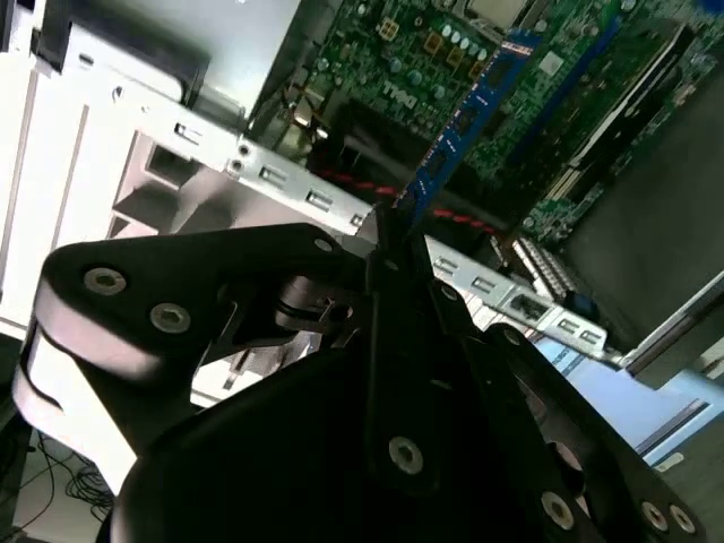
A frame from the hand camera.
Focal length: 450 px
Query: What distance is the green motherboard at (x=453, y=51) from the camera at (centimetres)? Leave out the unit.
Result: 29.9
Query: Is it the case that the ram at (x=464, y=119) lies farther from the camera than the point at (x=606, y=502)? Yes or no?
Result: Yes.
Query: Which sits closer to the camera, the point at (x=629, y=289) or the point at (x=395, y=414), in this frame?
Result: point at (x=395, y=414)
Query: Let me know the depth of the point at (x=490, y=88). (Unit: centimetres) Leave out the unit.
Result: 14.6
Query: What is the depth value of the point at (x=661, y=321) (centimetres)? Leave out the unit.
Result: 26.6
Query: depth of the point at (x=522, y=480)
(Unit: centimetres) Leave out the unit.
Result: 7.0
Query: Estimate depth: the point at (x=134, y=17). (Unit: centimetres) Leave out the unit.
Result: 17.2
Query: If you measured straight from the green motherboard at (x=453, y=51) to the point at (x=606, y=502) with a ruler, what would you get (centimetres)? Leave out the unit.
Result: 28.5
